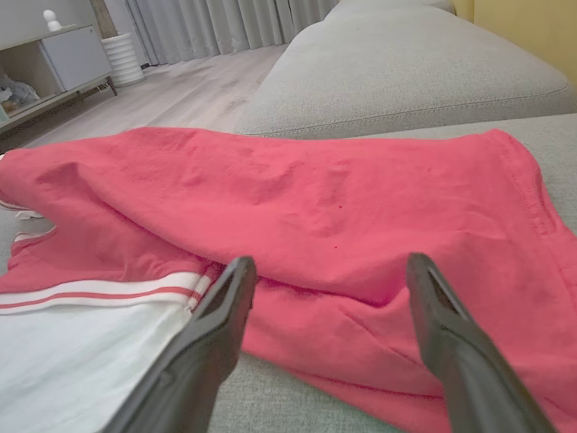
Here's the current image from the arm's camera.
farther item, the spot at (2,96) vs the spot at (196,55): spot at (196,55)
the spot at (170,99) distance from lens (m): 2.4
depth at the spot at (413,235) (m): 0.2
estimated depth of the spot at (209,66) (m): 3.2
